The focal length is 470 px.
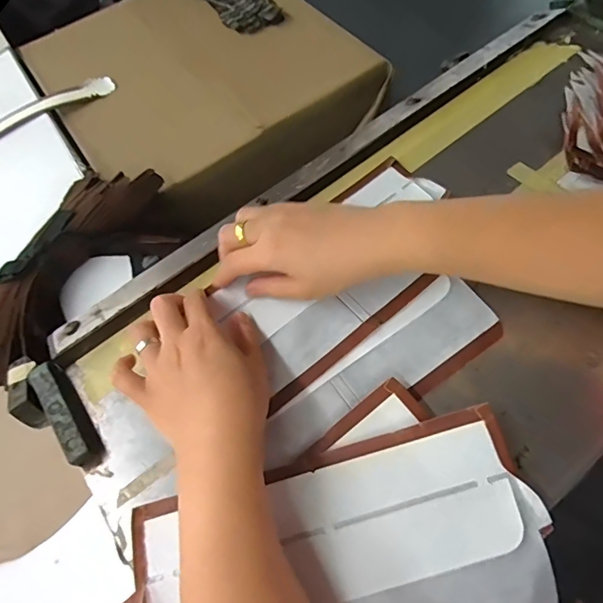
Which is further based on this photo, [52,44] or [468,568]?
[52,44]

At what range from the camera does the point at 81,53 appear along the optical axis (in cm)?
78.5

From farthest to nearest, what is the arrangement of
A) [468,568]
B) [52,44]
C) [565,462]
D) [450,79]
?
[52,44] > [450,79] > [565,462] > [468,568]

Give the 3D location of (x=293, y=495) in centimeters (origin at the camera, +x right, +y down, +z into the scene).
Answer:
(-0.5, 11.8, 29.0)

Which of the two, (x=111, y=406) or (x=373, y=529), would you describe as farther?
(x=111, y=406)

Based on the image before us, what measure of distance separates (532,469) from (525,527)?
3.9 centimetres

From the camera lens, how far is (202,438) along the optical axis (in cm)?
26.5

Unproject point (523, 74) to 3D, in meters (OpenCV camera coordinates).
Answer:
(0.220, -0.225, 0.456)

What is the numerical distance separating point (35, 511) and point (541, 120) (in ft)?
1.926

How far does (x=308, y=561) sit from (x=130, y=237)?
41.4 centimetres

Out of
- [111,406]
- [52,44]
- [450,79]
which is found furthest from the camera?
[52,44]

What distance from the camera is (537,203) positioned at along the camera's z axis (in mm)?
288

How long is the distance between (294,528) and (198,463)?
7.3 cm

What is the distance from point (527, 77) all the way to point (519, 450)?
1.195 ft

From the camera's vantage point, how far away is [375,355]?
0.332m

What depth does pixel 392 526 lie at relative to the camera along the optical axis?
27.6cm

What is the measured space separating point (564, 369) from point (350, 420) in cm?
14.9

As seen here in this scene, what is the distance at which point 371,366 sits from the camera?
1.078 feet

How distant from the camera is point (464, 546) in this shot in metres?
0.265

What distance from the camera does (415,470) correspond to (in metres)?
0.287

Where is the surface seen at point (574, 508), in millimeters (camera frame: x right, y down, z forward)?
(218, 165, 375)

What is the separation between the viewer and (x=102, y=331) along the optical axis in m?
0.362
